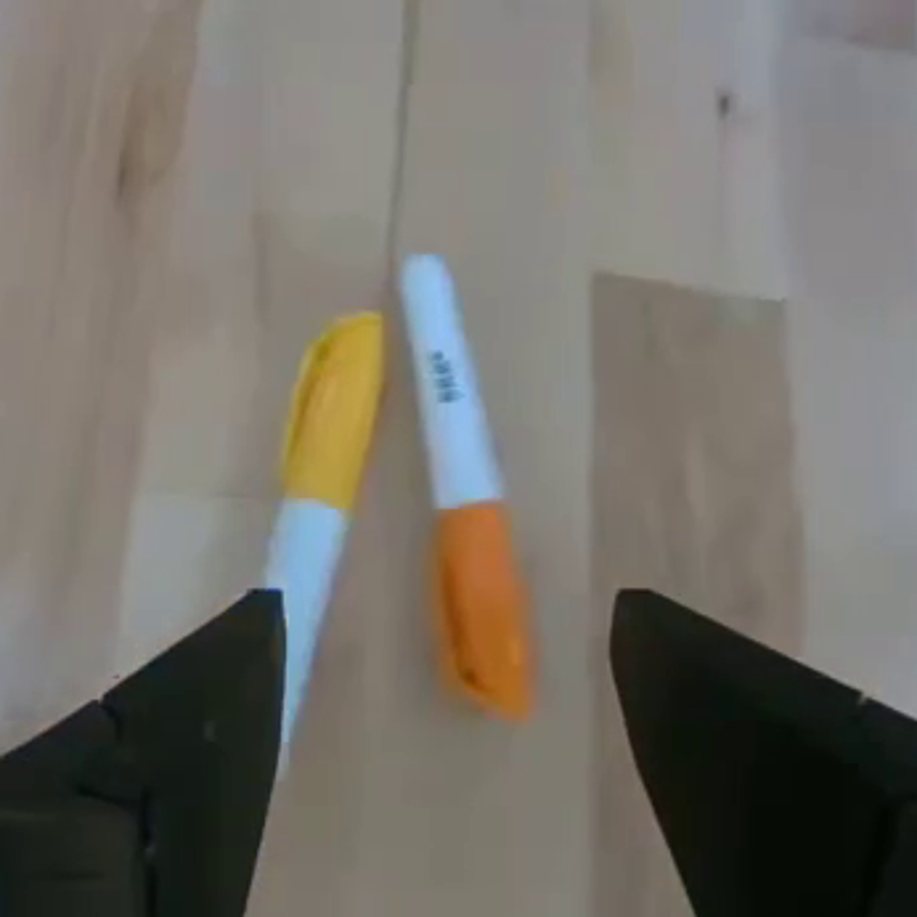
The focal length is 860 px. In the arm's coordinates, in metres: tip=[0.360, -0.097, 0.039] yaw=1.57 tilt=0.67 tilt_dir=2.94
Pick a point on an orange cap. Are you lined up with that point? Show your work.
Orange cap: at (473, 597)
Going straight down, the gripper lands at: (396, 671)
Gap right in the image ≈ 0.012 m
Gap up in the image ≈ 0.012 m
Image right, in the arm's axes = (cos(yaw), sin(yaw)) = (cos(1.57), sin(1.57)) = (0.001, 1.000)
Image up, in the arm's axes = (-sin(yaw), cos(yaw)) = (-1.000, 0.001)
Move = gap right · image right + gap up · image up = 0.012 · (0.001, 1.000) + 0.012 · (-1.000, 0.001) = (-0.012, 0.012) m
Target = tip + move = (0.360, -0.097) + (-0.012, 0.012) = (0.348, -0.085) m
Distance to move = √((-0.012)² + 0.012²) = 0.017 m
Lined up (within 0.02 m)? 0.017 < 0.02, so yes
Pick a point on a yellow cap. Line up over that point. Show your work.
Yellow cap: at (329, 398)
Going straight down, the gripper lands at: (396, 671)
Gap right in the image ≈ -0.013 m
Gap up in the image ≈ 0.047 m
Image right, in the arm's axes = (cos(yaw), sin(yaw)) = (cos(1.57), sin(1.57)) = (0.001, 1.000)
Image up, in the arm's axes = (-sin(yaw), cos(yaw)) = (-1.000, 0.001)
Move = gap right · image right + gap up · image up = -0.013 · (0.001, 1.000) + 0.047 · (-1.000, 0.001) = (-0.047, -0.013) m
Target = tip + move = (0.360, -0.097) + (-0.047, -0.013) = (0.313, -0.110) m
Distance to move = √((-0.047)² + (-0.013)²) = 0.049 m
Lined up to begin with (within 0.02 m)? 0.049 ≥ 0.02, so no
